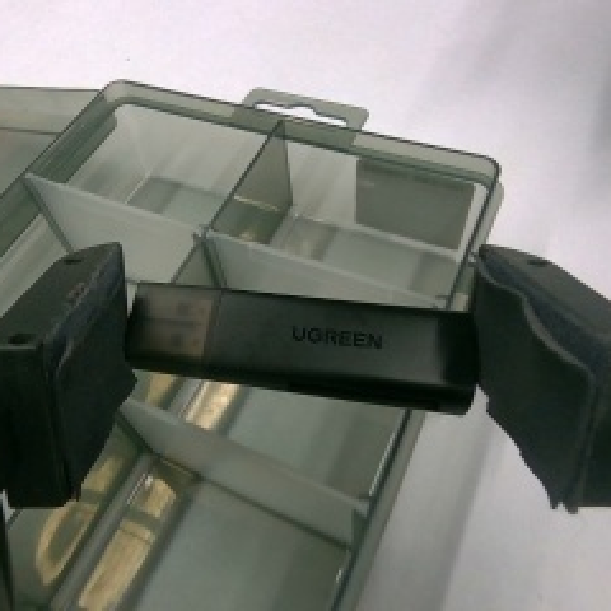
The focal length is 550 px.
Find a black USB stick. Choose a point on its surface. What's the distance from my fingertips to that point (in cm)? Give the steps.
Where the fingertips would meet: at (286, 281), depth ≈ 10.8 cm
Black USB stick: at (322, 344), depth ≈ 9.1 cm
Forward = object depth − fingertip depth = 9.1 − 10.8 = -1.7 cm
Right of the fingertips ≈ 0.5 cm
Down from the fingertips ≈ 1.1 cm
Total distance = √(forward² + right² + down²) = √((-1.7)² + 0.5² + 1.1²) = 2.1 cm
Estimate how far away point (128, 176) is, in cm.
21.3
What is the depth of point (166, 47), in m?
0.275
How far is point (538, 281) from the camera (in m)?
0.084
